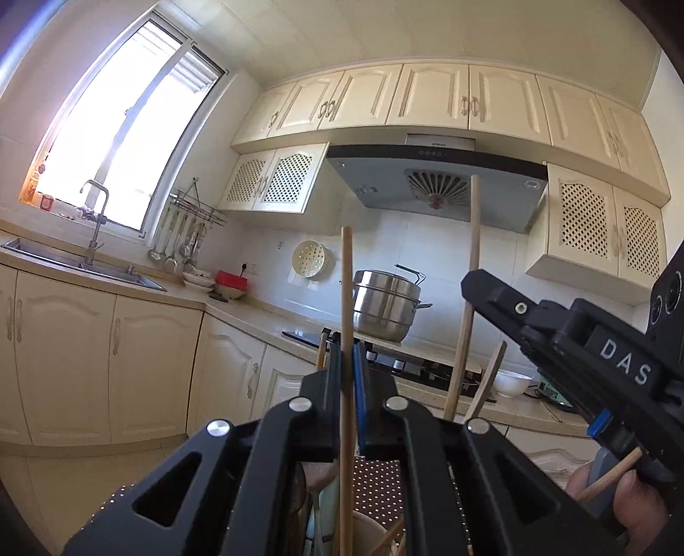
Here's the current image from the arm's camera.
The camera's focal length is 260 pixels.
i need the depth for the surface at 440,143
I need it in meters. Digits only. 0.969
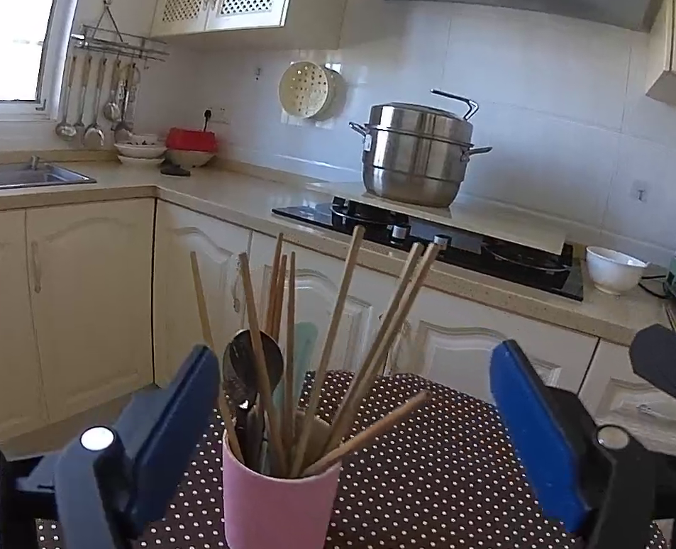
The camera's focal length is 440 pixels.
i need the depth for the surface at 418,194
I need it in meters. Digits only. 1.074
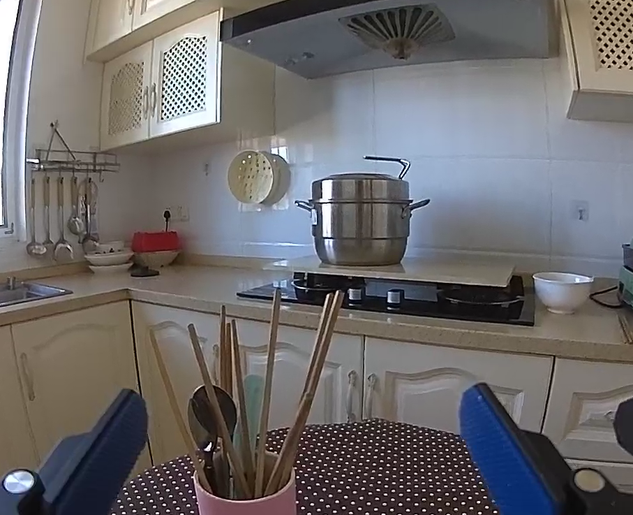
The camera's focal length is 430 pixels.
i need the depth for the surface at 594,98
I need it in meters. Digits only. 0.885
